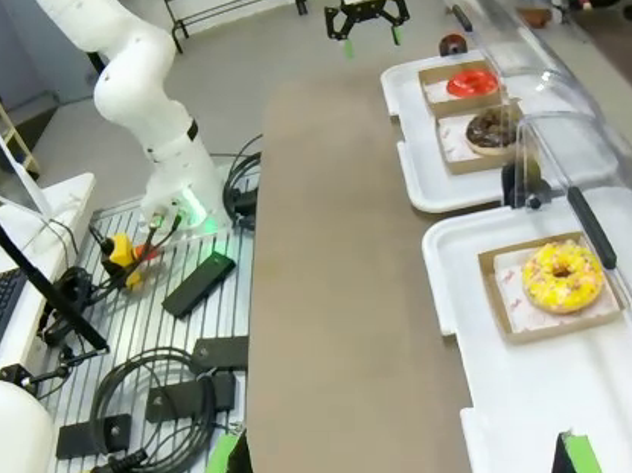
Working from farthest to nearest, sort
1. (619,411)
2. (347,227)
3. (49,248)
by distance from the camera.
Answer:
(49,248), (347,227), (619,411)

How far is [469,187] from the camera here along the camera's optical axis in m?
0.766

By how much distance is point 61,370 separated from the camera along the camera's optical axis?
875mm

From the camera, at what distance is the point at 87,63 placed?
3940mm

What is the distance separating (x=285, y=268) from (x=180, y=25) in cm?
416.9

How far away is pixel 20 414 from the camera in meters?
0.413

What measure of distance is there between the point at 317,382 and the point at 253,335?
122mm

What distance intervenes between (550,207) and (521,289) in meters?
0.137

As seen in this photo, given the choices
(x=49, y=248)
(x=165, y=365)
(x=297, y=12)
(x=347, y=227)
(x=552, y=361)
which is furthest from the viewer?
(x=297, y=12)

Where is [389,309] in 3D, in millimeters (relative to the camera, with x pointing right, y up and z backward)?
(89, -89, -668)

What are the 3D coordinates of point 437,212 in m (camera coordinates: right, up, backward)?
(0.171, 0.036, -0.765)

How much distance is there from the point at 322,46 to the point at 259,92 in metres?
0.590

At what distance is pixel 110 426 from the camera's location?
82.8 centimetres

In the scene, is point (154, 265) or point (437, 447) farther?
point (154, 265)

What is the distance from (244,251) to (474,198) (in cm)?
48.7

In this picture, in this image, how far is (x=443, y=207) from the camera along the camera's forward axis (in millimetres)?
737

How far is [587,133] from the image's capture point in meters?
0.544

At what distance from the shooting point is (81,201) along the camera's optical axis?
1249 mm

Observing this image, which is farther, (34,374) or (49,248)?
(49,248)

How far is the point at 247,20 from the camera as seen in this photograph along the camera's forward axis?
14.227 ft

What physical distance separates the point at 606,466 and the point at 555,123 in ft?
1.204

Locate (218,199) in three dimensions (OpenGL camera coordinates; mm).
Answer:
(-205, 79, -1151)

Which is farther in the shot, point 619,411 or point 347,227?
point 347,227
